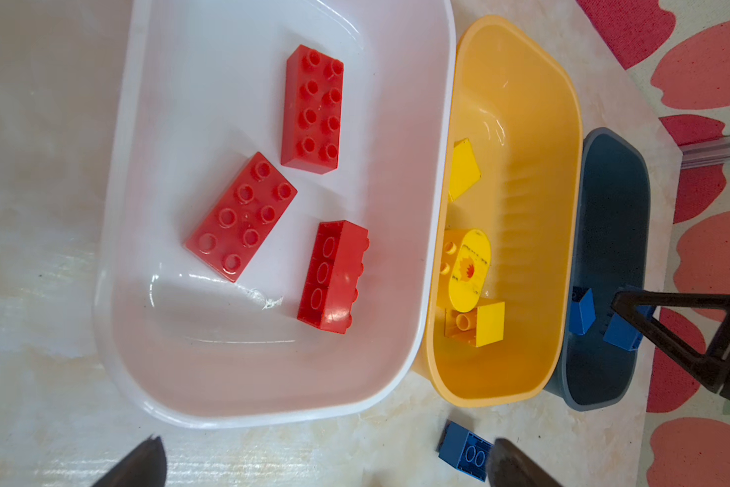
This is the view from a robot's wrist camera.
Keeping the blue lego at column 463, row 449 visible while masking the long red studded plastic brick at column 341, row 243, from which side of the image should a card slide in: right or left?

left

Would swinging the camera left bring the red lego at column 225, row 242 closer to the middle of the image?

yes

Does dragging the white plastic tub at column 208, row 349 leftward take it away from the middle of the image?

yes

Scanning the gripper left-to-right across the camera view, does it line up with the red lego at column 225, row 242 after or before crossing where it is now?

before

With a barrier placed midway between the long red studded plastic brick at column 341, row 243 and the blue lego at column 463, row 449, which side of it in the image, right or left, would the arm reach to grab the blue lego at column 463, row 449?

right

